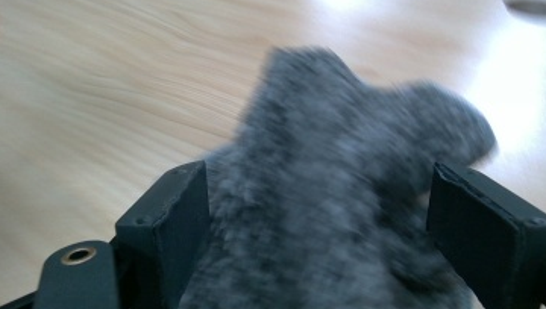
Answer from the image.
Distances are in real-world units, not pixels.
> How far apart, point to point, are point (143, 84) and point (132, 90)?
0.8cm
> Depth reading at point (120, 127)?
19.8cm
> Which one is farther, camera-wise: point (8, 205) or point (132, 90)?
point (132, 90)
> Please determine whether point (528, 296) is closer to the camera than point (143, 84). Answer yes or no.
yes
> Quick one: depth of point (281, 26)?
26.9cm
